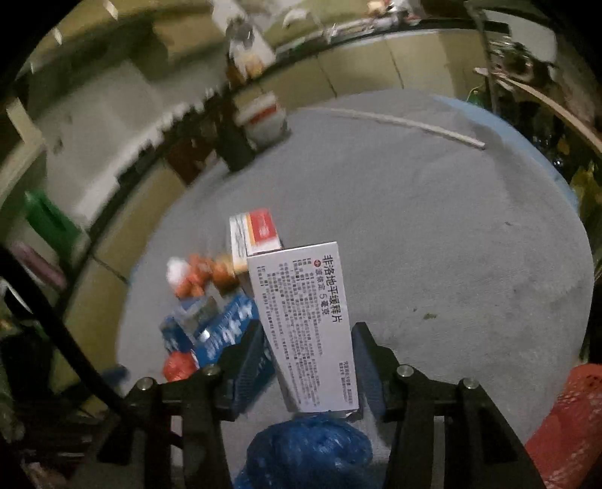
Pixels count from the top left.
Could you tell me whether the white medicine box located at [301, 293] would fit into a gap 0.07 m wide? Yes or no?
yes
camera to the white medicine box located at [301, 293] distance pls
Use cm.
10.5 cm
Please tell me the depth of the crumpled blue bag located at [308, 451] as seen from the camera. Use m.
0.085 m
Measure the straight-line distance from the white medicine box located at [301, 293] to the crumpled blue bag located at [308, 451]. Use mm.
80 mm
